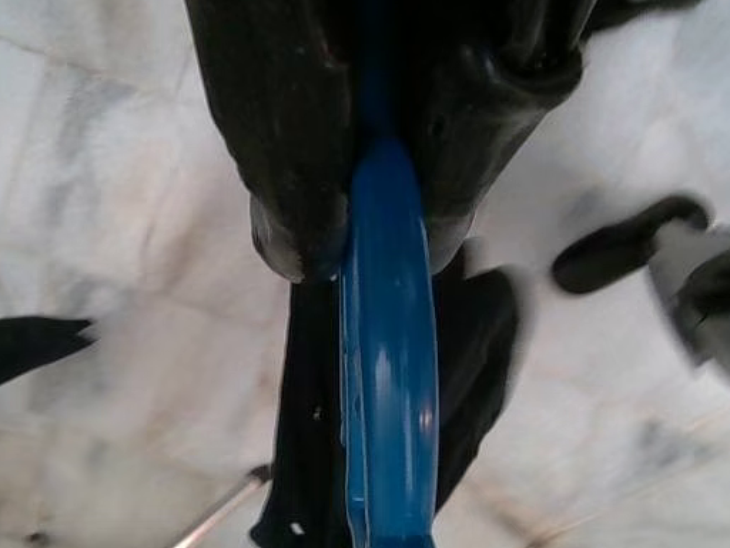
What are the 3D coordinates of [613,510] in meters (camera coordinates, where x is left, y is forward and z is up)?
(-0.369, 0.842, -0.350)

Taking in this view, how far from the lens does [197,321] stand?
0.84 m

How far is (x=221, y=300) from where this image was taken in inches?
32.62

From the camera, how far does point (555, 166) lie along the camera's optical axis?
0.73 metres

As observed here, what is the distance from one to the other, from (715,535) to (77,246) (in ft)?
3.41

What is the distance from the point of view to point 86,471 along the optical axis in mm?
906

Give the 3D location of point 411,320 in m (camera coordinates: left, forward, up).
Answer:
(-0.005, 0.066, -0.005)

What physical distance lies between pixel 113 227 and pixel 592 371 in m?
0.71

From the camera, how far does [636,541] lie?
851 millimetres

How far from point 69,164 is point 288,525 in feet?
2.60

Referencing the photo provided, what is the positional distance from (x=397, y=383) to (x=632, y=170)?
0.74 metres

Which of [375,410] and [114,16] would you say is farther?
[114,16]

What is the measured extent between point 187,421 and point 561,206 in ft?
2.08

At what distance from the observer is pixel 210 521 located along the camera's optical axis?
2.612 feet

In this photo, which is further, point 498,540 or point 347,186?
point 498,540

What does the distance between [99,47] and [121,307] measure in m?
0.37

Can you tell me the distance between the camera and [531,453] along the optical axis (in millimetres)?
831

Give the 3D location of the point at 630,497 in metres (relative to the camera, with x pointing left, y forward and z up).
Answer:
(-0.389, 0.834, -0.327)

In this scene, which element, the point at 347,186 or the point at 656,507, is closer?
the point at 347,186

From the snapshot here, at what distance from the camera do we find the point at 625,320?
76.4cm

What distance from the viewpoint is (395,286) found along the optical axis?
2.55 inches
